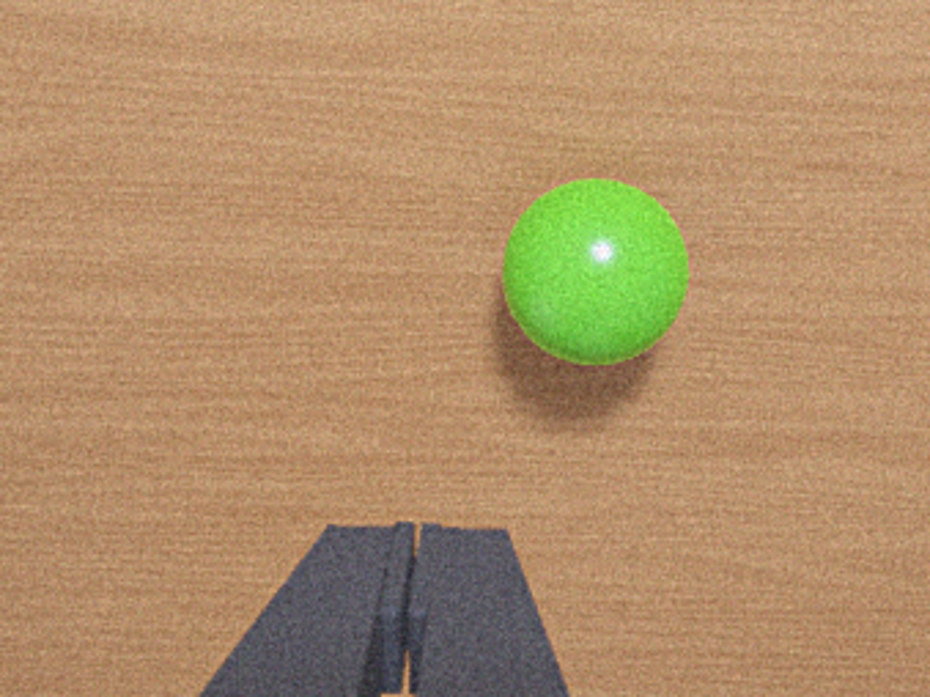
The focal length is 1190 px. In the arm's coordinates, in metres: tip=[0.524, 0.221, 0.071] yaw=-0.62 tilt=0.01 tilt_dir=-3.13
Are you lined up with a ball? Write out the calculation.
Ball: at (596, 273)
Going straight down, the gripper lands at: (481, 186)
Error right in the picture ~ 0.025 m
Error up in the picture ~ -0.006 m
Picture right, in the arm's axes = (cos(yaw), sin(yaw)) = (cos(-0.62), sin(-0.62)) = (0.814, -0.581)
Picture up, in the arm's axes = (-sin(yaw), cos(yaw)) = (0.581, 0.814)
Move = error right * picture right + error up * picture up = 0.025 * (0.814, -0.581) + (-0.006) * (0.581, 0.814) = (0.017, -0.019) m
New position = tip + move = (0.524, 0.221) + (0.017, -0.019) = (0.541, 0.202) m
Distance to move = sqrt(0.017**2 + (-0.019)**2) = 0.025 m
Lined up (within 0.02 m)? 0.025 >= 0.02, so no
